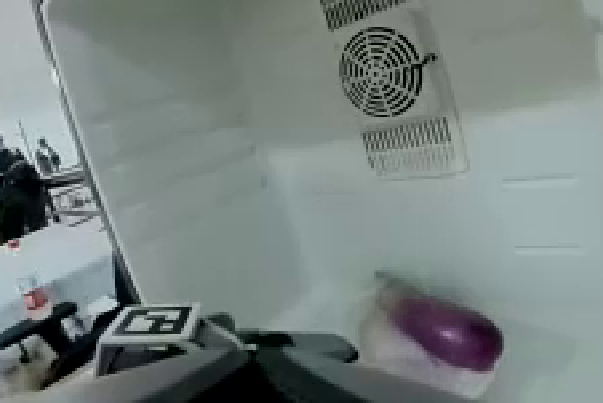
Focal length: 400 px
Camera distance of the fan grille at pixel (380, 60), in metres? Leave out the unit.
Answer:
0.350
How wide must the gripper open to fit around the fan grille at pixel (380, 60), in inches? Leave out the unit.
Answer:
3.1
